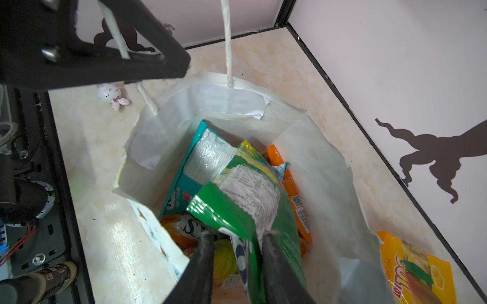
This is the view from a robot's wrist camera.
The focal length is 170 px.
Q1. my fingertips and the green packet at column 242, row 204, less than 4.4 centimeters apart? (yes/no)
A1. Yes

